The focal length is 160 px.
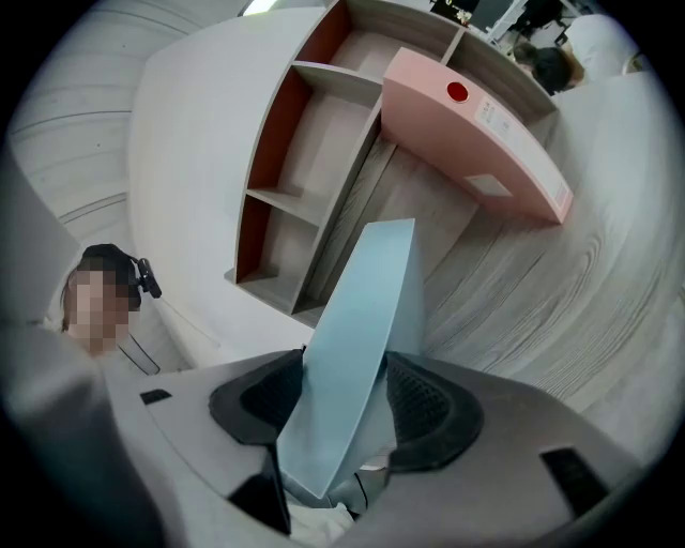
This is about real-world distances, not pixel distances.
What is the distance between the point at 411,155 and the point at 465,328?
16.18 inches

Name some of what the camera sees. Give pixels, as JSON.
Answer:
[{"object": "pink folder", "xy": [481, 127]}]

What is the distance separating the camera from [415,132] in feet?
0.676

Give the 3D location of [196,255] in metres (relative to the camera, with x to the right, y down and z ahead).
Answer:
(-0.768, -0.096, 0.668)

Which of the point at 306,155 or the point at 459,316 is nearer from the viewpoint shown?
the point at 459,316

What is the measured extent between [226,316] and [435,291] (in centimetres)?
108.8

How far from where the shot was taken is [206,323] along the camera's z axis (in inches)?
39.13

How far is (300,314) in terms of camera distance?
1.681 ft

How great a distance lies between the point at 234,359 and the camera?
116.7 centimetres

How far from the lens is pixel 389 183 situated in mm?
378

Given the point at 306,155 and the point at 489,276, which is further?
the point at 306,155

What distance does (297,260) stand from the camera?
0.549 metres

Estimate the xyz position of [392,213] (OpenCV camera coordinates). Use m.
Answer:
(0.131, -0.163, 0.414)

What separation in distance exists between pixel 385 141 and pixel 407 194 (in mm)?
142

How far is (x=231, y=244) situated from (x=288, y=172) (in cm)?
38.7

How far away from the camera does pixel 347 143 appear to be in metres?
0.354

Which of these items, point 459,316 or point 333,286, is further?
point 333,286

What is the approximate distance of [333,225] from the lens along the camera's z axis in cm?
41.6
